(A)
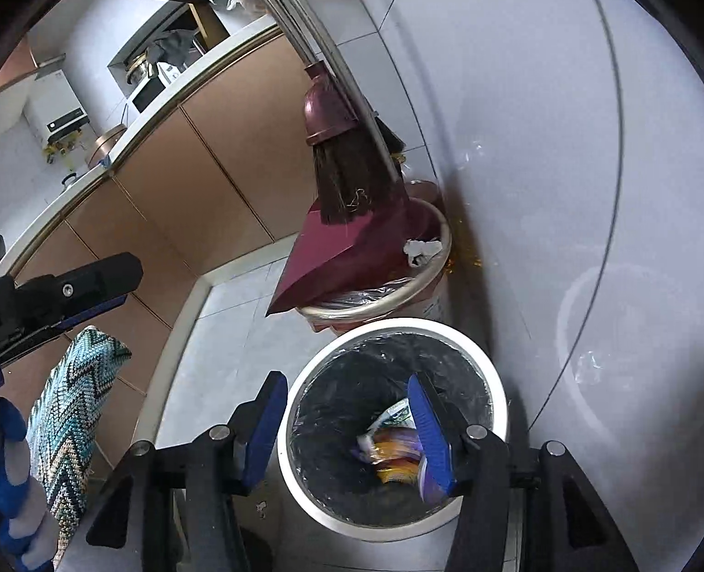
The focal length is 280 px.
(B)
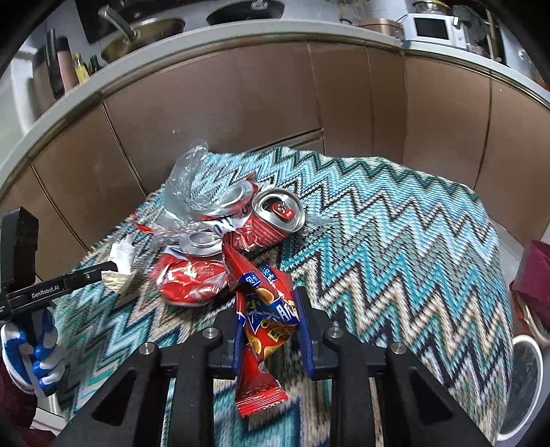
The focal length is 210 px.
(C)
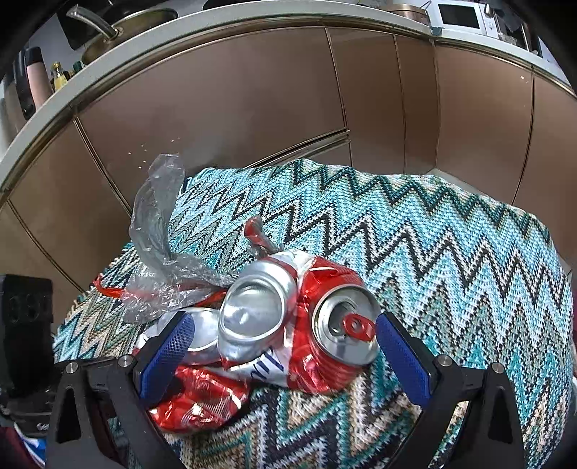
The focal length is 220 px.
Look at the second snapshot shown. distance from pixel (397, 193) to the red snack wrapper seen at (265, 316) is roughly 0.249 metres
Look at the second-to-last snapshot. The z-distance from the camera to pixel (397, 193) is 0.248 metres.
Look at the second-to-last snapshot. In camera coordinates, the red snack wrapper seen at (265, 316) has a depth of 0.104 metres.
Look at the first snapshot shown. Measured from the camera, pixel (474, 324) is 0.534 metres away.
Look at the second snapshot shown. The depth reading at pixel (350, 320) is 0.154 metres.
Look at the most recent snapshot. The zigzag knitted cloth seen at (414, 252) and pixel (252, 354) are 0.153 metres apart.
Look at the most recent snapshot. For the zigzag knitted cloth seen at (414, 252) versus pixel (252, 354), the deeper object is the zigzag knitted cloth seen at (414, 252).
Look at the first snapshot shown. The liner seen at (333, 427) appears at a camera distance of 0.344 metres.
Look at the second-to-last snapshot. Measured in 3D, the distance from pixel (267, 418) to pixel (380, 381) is 0.099 metres.
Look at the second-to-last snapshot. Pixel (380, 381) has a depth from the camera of 0.061 metres.
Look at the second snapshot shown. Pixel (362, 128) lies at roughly 0.707 metres from the camera.
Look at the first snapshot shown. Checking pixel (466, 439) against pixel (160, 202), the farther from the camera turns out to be pixel (160, 202).
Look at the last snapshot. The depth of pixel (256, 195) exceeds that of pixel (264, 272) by 0.151 metres.
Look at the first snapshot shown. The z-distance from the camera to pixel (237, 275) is 1.167 metres.
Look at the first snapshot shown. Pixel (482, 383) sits 0.253 metres from the camera.
